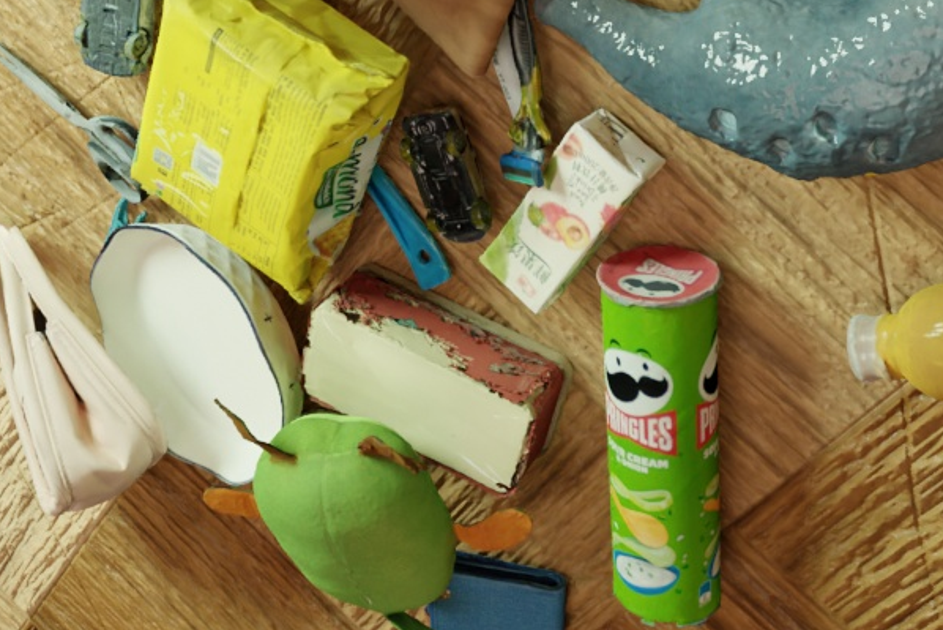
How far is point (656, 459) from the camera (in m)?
0.850
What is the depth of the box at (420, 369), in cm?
96.1
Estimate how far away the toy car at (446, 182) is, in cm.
91.7
